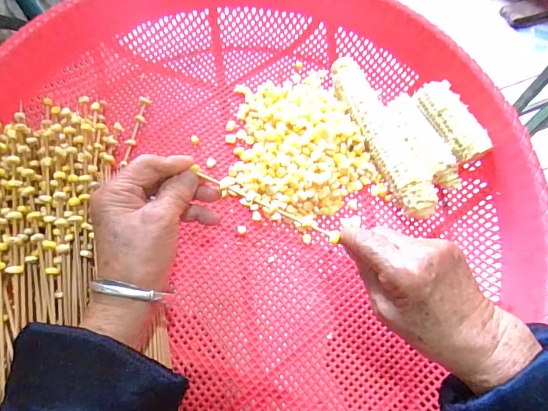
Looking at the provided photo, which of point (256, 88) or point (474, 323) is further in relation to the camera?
point (256, 88)

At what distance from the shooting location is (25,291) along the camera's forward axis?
11.79 inches

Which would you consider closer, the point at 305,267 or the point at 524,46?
the point at 305,267

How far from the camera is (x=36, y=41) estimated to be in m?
0.368

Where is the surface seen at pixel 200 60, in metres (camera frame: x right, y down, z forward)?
(-0.082, -0.163, 0.430)

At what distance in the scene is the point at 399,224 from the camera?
1.213ft

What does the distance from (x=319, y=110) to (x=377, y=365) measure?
9.50 inches

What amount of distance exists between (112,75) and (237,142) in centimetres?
16.1

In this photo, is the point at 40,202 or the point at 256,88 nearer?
the point at 40,202

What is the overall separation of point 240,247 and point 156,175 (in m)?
0.113

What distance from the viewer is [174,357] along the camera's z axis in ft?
1.062

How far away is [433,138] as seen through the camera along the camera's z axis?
368mm

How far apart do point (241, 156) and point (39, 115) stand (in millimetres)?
209

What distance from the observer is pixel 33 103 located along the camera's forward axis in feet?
1.255

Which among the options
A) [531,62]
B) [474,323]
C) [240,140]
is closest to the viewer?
[474,323]

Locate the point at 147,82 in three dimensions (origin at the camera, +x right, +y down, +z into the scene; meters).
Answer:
(-0.138, -0.134, 0.418)

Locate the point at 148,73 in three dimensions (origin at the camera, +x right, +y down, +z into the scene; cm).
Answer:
(-13.7, -14.5, 42.1)

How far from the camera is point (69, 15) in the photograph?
379 millimetres

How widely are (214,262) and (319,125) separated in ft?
0.546

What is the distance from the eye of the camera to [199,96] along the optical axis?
41.1cm

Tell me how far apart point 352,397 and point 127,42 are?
1.378ft

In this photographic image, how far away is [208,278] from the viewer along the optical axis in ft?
1.136

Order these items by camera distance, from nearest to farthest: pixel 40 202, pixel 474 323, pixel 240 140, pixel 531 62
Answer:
pixel 474 323 < pixel 40 202 < pixel 240 140 < pixel 531 62
